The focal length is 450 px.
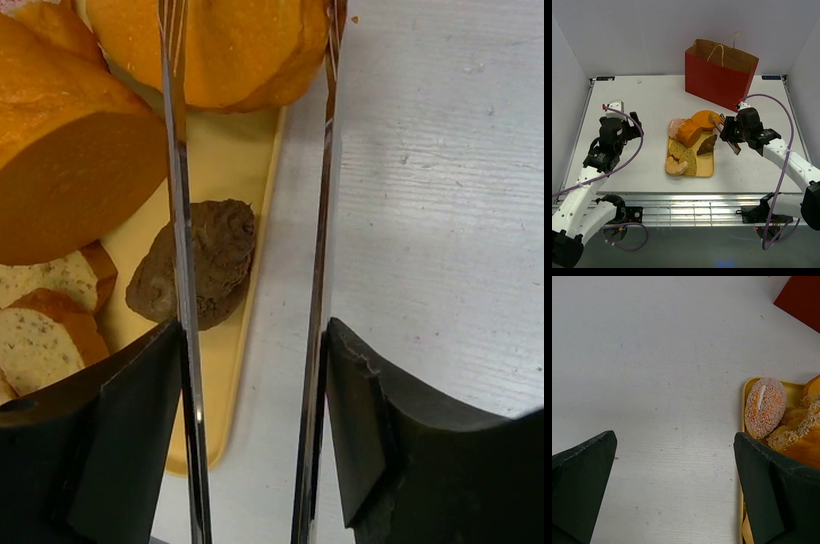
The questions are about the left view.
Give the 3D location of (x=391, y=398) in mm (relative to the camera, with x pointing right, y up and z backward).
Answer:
(22, -23, -82)

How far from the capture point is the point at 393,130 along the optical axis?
24.1 cm

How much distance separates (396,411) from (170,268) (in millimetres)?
163

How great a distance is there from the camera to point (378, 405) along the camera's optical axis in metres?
0.080

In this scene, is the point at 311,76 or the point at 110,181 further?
the point at 110,181

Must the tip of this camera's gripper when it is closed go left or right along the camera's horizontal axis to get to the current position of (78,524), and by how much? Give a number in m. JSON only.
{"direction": "left", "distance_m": 0.027}

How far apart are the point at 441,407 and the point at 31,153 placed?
0.190 meters

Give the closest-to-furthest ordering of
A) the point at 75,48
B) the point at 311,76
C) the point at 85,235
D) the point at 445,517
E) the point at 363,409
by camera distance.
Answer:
the point at 445,517, the point at 363,409, the point at 311,76, the point at 75,48, the point at 85,235

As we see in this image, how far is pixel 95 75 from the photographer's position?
0.696 feet

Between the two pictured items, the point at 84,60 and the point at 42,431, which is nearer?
the point at 42,431

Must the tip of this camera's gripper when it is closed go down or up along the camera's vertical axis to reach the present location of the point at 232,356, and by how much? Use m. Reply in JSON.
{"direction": "down", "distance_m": 0.035}

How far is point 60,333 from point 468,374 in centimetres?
23.3

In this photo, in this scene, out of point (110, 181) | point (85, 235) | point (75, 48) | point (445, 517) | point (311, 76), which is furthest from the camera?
point (85, 235)

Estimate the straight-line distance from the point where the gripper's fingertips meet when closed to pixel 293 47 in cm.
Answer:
10.9

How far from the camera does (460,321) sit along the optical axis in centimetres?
24.0

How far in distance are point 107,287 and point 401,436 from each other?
261 mm

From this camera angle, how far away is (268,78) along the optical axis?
0.182 m

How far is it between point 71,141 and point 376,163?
155mm

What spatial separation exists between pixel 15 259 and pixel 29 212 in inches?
1.48

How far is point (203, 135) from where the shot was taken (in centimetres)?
27.2

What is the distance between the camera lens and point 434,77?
0.761 feet

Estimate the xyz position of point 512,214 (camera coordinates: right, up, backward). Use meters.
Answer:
(0.124, 0.029, -0.227)

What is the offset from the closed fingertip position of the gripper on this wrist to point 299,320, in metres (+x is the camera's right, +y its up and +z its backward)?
(0.023, -0.010, -0.119)

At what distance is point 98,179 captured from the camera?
23.7cm

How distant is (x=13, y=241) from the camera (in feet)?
0.750

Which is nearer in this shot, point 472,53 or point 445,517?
point 445,517

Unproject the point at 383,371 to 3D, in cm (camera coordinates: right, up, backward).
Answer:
(2.5, -2.2, -9.7)
